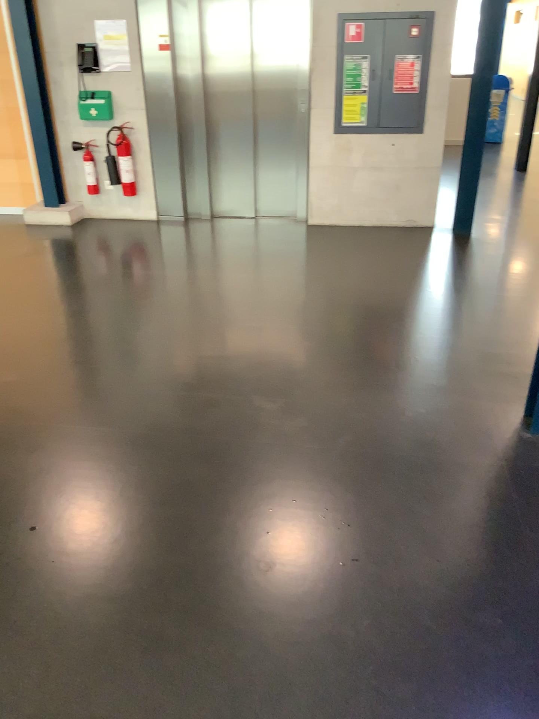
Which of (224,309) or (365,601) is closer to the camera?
(365,601)

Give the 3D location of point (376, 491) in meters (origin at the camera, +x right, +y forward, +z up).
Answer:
(0.42, 2.33, -0.54)

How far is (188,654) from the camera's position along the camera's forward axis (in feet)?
5.61

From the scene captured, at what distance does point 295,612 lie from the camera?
6.03 feet

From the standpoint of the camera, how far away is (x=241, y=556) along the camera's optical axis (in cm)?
204

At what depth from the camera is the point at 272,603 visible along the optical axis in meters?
1.87

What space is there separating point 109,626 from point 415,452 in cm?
140

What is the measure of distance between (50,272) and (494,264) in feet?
11.5

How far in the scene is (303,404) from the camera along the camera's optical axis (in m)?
2.92

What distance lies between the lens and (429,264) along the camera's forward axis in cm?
475

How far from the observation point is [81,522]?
2.19 meters

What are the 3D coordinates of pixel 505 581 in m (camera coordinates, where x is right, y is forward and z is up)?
(0.77, 1.93, -0.74)

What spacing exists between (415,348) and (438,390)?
1.56ft

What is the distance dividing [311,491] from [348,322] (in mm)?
1630

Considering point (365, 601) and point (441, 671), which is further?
point (365, 601)

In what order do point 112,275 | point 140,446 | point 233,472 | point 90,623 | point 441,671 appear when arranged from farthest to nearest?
point 112,275
point 140,446
point 233,472
point 90,623
point 441,671

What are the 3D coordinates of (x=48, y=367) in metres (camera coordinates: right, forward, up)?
(-1.21, 3.29, -0.09)

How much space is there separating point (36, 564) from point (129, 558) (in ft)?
1.01

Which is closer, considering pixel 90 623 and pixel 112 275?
pixel 90 623

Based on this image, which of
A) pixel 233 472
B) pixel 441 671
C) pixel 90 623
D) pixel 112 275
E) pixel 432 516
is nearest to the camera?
pixel 441 671

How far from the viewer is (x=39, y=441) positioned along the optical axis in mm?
2664

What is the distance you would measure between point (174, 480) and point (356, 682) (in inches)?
42.2

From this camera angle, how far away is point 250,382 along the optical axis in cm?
312
